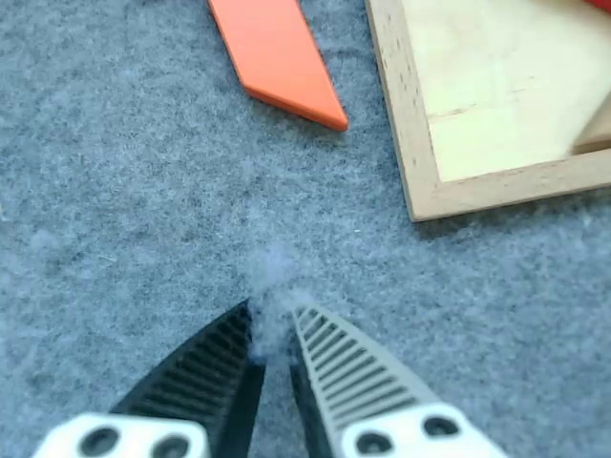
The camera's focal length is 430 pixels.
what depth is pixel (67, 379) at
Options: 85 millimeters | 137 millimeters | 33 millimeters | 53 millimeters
137 millimeters

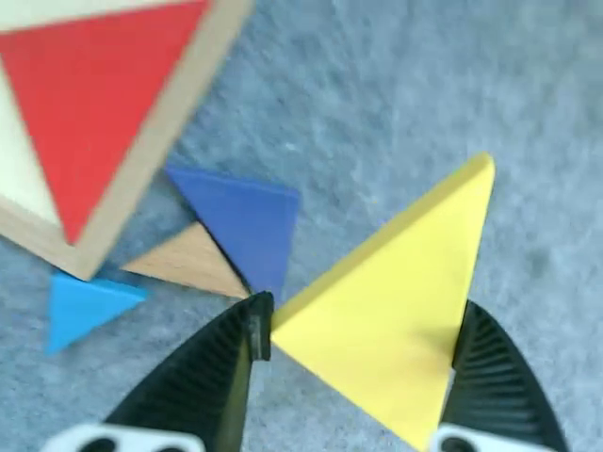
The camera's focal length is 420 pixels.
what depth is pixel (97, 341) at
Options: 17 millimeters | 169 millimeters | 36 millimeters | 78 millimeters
169 millimeters

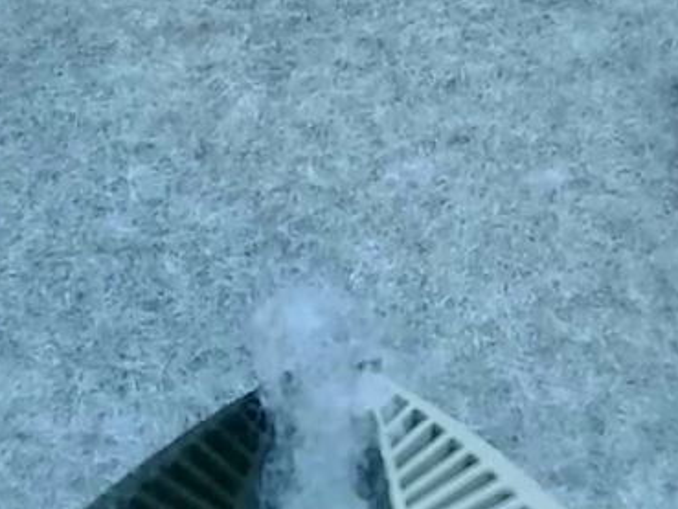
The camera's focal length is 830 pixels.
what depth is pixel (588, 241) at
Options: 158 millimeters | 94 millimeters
158 millimeters

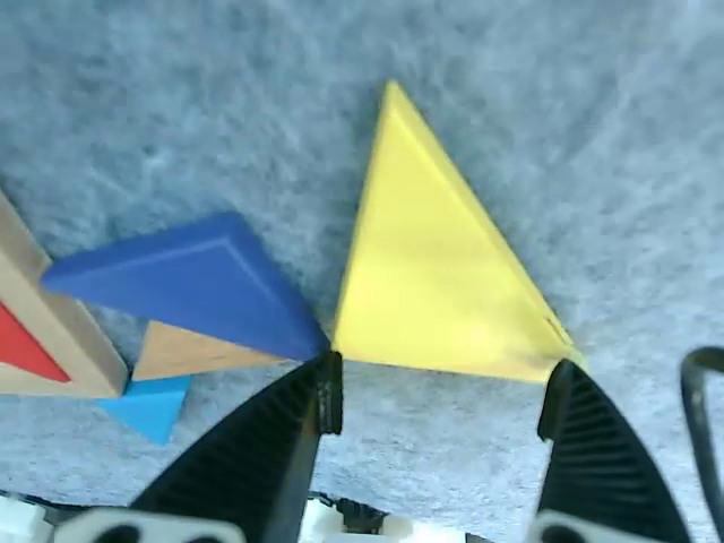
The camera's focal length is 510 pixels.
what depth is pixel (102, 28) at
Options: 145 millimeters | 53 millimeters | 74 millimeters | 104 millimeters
74 millimeters

